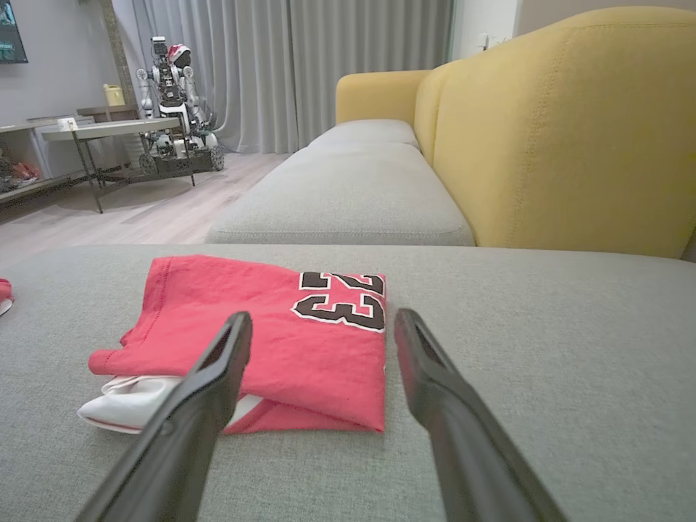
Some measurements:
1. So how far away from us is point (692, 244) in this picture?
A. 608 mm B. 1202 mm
A
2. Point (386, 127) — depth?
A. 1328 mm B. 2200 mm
B
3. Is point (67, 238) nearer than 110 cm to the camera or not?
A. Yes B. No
B
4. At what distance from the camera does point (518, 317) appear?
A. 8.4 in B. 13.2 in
B
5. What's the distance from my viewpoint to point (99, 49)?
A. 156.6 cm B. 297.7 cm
B
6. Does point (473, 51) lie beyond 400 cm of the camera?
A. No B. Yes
A
